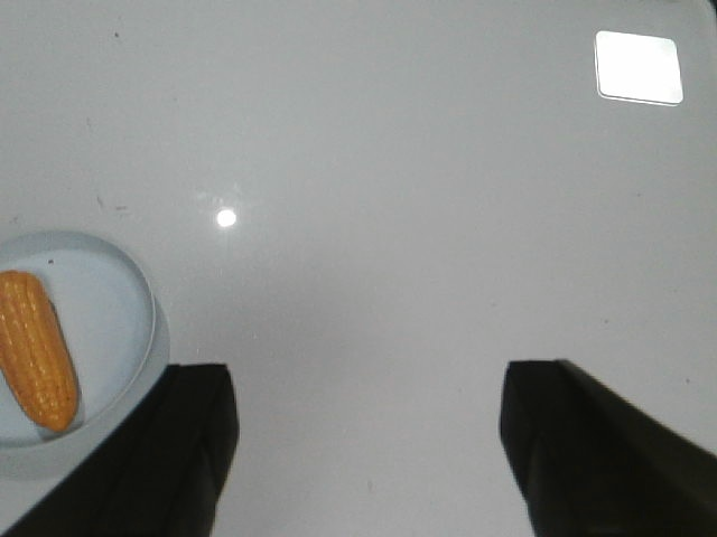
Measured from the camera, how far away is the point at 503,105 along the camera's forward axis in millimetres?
572

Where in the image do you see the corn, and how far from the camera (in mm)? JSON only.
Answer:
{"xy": [39, 348], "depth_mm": 414}

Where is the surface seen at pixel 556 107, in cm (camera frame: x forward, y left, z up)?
(57.4, -20.8, 15.3)

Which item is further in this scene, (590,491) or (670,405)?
(670,405)

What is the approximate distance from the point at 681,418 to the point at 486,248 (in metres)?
0.207

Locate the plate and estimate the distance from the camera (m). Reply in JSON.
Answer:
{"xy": [124, 295], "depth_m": 0.469}

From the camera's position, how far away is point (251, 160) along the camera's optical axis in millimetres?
530

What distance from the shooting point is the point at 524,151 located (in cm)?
55.1

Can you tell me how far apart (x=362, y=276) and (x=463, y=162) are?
0.158 meters

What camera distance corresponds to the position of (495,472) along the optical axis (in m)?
0.428

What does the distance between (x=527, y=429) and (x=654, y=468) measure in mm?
23

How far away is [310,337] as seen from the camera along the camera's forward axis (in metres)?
0.463

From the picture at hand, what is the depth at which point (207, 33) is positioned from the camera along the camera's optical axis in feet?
1.934

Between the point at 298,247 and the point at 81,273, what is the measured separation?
0.609ft

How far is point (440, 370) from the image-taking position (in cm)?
45.7

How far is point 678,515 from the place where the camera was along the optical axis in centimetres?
7.0

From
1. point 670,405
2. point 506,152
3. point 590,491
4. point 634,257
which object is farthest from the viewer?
point 506,152

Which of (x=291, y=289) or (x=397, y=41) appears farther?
(x=397, y=41)

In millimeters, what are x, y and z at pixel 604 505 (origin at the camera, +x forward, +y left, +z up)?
(76, -34, -34)
